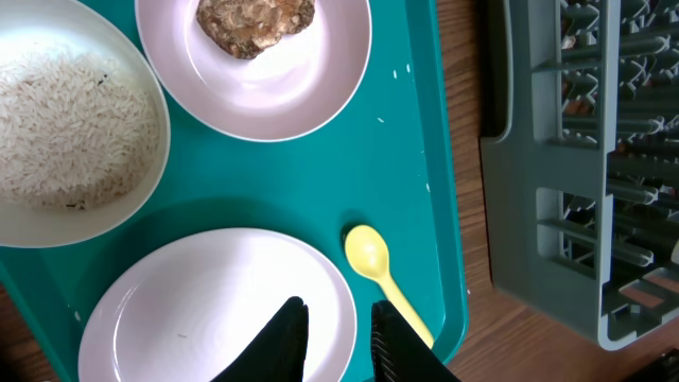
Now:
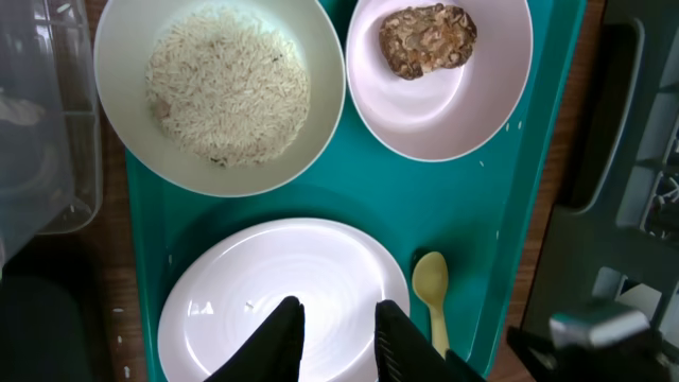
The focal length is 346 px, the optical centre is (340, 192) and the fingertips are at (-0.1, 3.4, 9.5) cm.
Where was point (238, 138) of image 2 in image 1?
[83, 176]
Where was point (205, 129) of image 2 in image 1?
[44, 178]
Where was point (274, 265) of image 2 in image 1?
[190, 289]
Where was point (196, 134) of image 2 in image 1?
[36, 185]
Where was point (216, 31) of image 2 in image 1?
[21, 71]
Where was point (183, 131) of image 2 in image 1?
[20, 186]
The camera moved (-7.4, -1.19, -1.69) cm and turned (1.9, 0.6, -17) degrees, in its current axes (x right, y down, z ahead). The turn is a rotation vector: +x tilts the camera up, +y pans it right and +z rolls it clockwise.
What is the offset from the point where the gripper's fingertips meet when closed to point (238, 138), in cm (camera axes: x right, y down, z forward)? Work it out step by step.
Match in image 1: (83, 176)
Lens distortion: small
Corrected for the turn = (83, 176) rotated by (-1.9, -0.6, 17) degrees = (93, 112)
Parallax in x = 93 - 238 = -145 px
Pixels from centre = 93 - 340 = -247 px
Depth = (focal length * move right - pixels from centre * move ahead) / parallax = (346 * (-7.4) - (-247) * (-1.69)) / (-145) = (-2560.4 - 417.43) / (-145) = -2977.83 / (-145) = 20.5 cm
Right of the camera = (x - centre x) * depth / focal length = (238 - 340) * 20.5 / 346 = -6.0 cm
Down from the camera = (y - centre y) * depth / focal length = (138 - 192) * 20.5 / 346 = -3.2 cm
Offset = (right, down, depth) - fingertips = (-6.0, -3.2, 20.5) - (-0.1, 3.4, 9.5) = (-5.9, -6.6, 11.0) cm
Would closing now pinch that exact spot? no
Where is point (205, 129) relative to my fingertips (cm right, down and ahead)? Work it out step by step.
Match in image 1: (44, 178)
Lens distortion: small
Corrected for the turn = (44, 178) rotated by (-1.9, -0.6, 17) degrees = (55, 102)
Parallax in x = 55 - 205 = -150 px
Pixels from centre = 55 - 340 = -285 px
Depth = (focal length * move right - pixels from centre * move ahead) / parallax = (346 * (-7.4) - (-285) * (-1.69)) / (-150) = (-2560.4 - 481.65) / (-150) = -3042.05 / (-150) = 20.3 cm
Right of the camera = (x - centre x) * depth / focal length = (205 - 340) * 20.3 / 346 = -7.9 cm
Down from the camera = (y - centre y) * depth / focal length = (129 - 192) * 20.3 / 346 = -3.7 cm
Offset = (right, down, depth) - fingertips = (-7.9, -3.7, 20.3) - (-0.1, 3.4, 9.5) = (-7.8, -7.1, 10.8) cm
Would closing now pinch that exact spot? no
